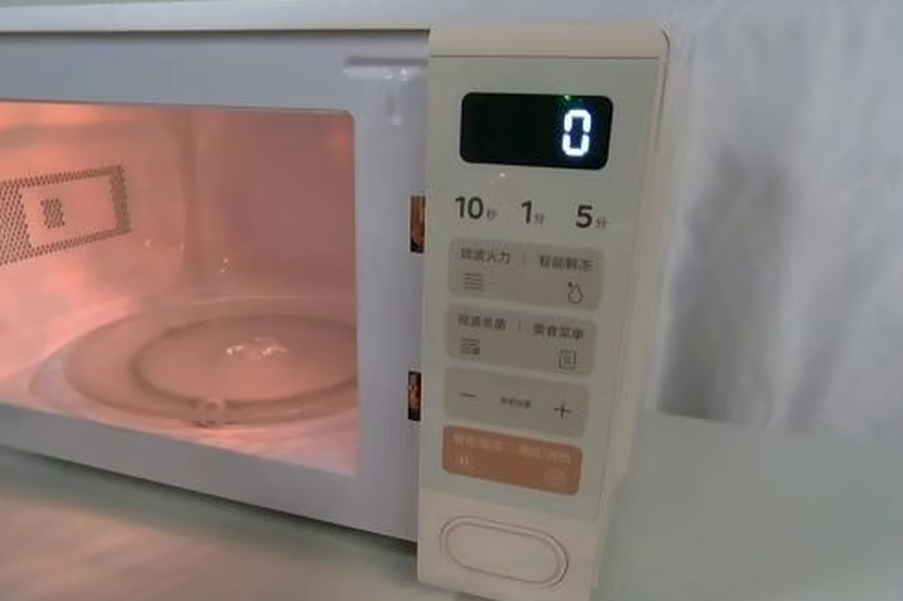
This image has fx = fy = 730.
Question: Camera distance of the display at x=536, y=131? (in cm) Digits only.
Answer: 25.4

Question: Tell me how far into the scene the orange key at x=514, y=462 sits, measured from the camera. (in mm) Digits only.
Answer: 306

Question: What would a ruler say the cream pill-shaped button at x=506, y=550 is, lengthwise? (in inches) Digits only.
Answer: 2.3

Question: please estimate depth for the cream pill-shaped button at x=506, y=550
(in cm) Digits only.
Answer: 32.5

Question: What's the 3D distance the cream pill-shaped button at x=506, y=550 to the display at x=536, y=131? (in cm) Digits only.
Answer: 17.7

